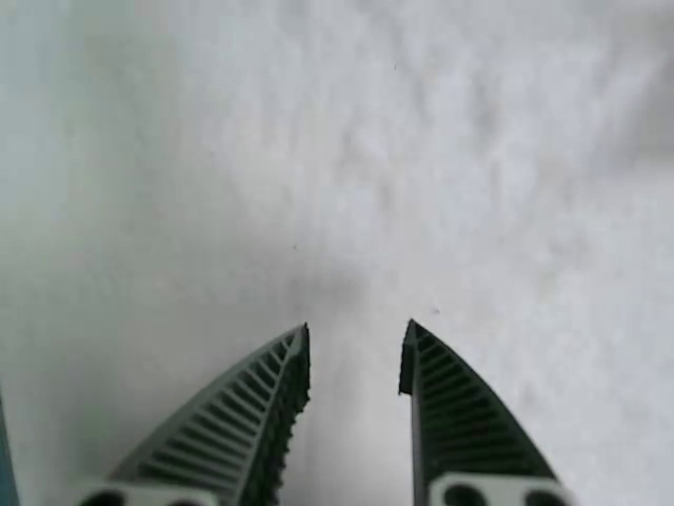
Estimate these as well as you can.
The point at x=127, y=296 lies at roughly 168 mm from the camera.
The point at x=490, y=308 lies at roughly 144 mm from the camera.
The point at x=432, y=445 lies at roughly 89 mm from the camera.
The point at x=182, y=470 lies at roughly 81 mm from the camera.
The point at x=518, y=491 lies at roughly 73 mm from the camera.
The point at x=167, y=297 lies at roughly 165 mm from the camera.
